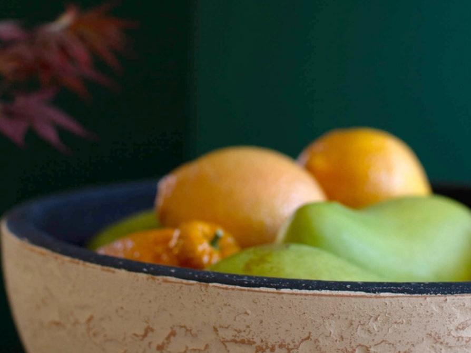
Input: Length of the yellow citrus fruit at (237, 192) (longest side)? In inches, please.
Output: 3.4 inches
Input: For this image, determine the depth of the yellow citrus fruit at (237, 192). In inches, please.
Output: 21.3 inches
